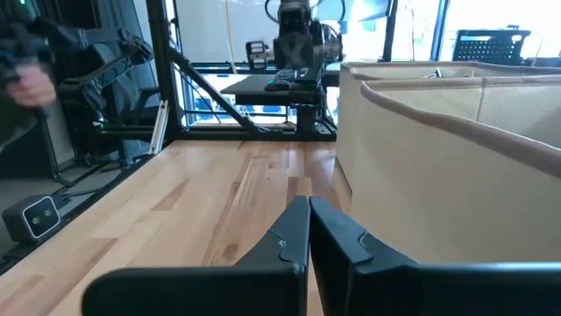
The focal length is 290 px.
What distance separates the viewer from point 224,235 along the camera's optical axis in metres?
0.390

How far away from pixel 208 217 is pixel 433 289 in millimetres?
425

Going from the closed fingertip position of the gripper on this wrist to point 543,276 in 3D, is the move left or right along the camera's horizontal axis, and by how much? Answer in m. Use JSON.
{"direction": "right", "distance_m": 0.022}

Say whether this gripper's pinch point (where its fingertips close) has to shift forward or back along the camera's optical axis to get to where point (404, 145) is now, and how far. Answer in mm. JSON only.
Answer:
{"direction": "forward", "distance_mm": 93}

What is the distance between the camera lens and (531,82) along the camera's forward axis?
317mm

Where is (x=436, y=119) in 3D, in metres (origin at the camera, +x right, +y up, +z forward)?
(0.087, 0.023, 0.161)

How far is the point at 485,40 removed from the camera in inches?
80.79

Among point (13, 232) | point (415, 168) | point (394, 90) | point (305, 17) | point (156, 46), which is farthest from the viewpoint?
point (156, 46)

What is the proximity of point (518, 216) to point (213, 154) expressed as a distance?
2.054 ft

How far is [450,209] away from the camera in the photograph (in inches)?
6.27

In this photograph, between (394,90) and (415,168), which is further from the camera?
(394,90)

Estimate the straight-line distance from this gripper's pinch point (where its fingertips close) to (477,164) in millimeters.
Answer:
89

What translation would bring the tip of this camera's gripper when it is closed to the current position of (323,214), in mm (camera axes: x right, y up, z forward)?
(1, 2, -23)

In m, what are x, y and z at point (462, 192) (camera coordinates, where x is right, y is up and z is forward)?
(0.094, -0.018, 0.149)

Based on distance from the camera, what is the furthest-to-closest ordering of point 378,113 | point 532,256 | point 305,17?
point 305,17 > point 378,113 > point 532,256

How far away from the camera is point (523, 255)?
11.8 cm

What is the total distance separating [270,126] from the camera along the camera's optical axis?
0.799 m

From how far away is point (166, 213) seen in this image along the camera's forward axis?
44.0 centimetres

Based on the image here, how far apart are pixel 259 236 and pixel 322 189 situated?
172mm

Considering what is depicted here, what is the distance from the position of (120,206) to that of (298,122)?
1.521 ft

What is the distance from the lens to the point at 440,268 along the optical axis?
0.036 metres

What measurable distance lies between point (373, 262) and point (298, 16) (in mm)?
536

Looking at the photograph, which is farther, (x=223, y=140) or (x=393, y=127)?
(x=223, y=140)

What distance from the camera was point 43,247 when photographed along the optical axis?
1.194 ft

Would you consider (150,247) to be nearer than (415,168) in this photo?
No

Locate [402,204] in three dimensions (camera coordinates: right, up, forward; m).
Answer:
(0.089, -0.034, 0.215)

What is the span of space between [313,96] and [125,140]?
53.2cm
